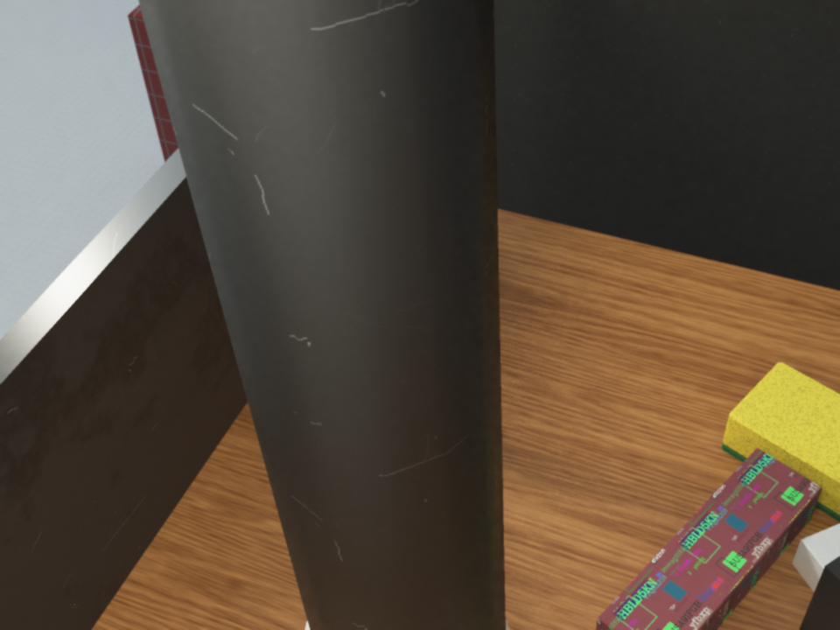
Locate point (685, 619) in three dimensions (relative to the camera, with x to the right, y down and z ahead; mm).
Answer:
(158, 181, 665)

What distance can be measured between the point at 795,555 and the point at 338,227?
1.816 feet

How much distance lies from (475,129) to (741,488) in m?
0.52

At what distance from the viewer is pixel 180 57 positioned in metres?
0.25

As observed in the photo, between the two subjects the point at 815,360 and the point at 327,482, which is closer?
the point at 327,482

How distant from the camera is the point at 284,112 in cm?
24.5

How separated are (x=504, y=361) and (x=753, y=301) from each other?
212 millimetres

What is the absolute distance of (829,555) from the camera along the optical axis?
70.0cm

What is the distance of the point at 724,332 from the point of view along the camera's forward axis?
0.88 meters

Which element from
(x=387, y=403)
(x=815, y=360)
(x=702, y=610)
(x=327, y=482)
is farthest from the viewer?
(x=815, y=360)

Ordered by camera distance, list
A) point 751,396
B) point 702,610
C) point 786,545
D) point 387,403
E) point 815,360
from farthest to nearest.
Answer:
point 815,360
point 751,396
point 786,545
point 702,610
point 387,403

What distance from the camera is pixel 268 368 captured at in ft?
1.04

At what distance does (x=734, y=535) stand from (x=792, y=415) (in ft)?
0.36

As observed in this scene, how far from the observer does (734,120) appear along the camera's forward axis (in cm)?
111.6

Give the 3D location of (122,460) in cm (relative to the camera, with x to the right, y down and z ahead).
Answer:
(-18.7, 9.1, 69.9)

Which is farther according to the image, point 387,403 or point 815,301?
point 815,301

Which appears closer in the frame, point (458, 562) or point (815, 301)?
point (458, 562)

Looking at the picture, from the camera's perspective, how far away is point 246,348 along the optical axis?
1.057ft

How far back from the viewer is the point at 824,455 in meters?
0.74

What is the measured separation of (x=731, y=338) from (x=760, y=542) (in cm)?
21.7

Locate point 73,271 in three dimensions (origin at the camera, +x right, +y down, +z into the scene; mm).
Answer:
(-195, -24, 626)

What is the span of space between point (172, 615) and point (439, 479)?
432 millimetres

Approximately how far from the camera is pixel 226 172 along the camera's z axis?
266 mm
